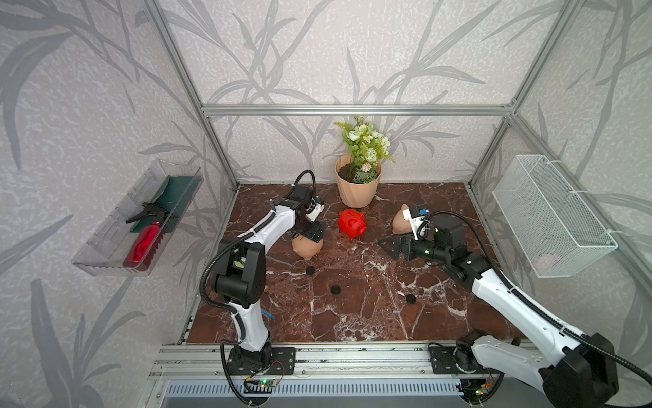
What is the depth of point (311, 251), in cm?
94.8
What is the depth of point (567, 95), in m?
0.759
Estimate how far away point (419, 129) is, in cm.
105.6
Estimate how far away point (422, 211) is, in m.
0.686
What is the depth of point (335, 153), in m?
1.148
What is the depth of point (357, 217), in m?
0.975
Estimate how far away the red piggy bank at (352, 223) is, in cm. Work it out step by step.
Actual size ≈ 11.1 cm
Edge pixels: (337, 223), (366, 223)
Size in the image = 366 - 337 = 29 px
Focal length ≈ 250 px
Distance from the camera = focal length × actual size / size in the image = 250 × 11.1 / 29 = 95.7 cm
